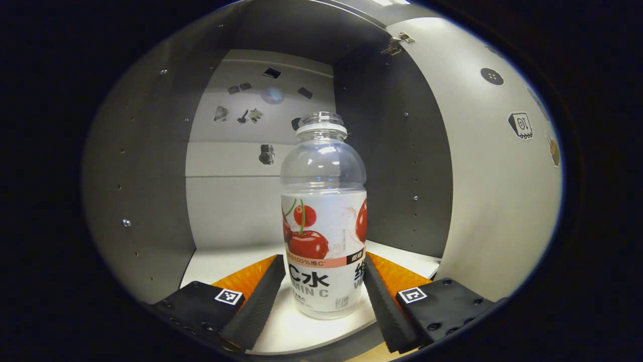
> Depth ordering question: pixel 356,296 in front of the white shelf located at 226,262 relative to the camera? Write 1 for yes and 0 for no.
1
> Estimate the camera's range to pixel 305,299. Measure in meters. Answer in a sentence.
Relative to the camera, pixel 305,299 sits at a depth of 0.094 meters.
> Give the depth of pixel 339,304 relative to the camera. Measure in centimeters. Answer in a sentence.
Pixel 339,304 lies at roughly 9.0 centimeters from the camera.
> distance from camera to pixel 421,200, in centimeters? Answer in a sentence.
Pixel 421,200 appears at a camera distance of 21.8 centimeters.
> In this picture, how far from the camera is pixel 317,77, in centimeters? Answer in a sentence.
The estimated depth of pixel 317,77 from the camera is 39.5 centimeters.
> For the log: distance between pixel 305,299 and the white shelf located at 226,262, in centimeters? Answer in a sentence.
From pixel 305,299 to the white shelf located at 226,262 it is 19.6 centimeters.
